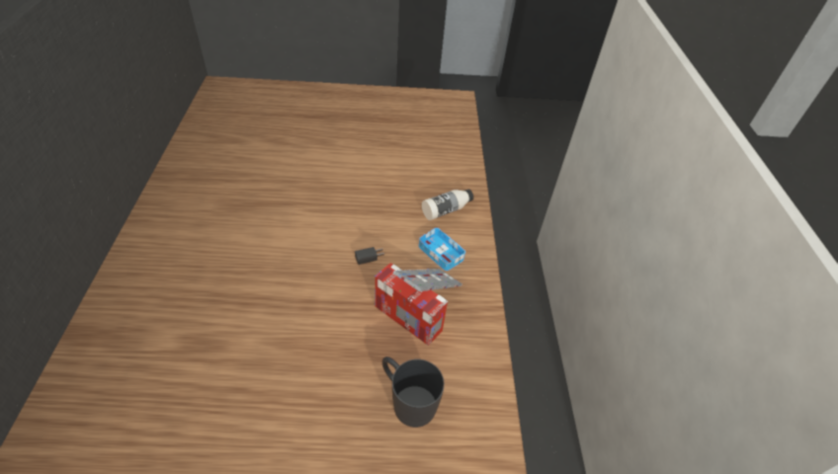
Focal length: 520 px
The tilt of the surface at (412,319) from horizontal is 90 deg.
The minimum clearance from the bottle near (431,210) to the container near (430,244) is 3.6 cm.
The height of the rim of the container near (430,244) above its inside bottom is 2.2 cm.
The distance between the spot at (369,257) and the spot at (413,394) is 31.2 cm.
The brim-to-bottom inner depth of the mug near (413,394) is 8.3 cm.
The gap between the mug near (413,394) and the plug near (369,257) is 25.6 cm.
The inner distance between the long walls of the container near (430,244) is 5.5 cm.
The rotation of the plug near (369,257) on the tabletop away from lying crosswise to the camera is 20 deg.
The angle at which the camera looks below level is 47 deg.
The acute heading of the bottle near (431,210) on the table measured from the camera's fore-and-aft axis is 56 deg.
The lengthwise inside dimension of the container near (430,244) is 9.1 cm.
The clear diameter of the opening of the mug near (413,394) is 8.1 cm.
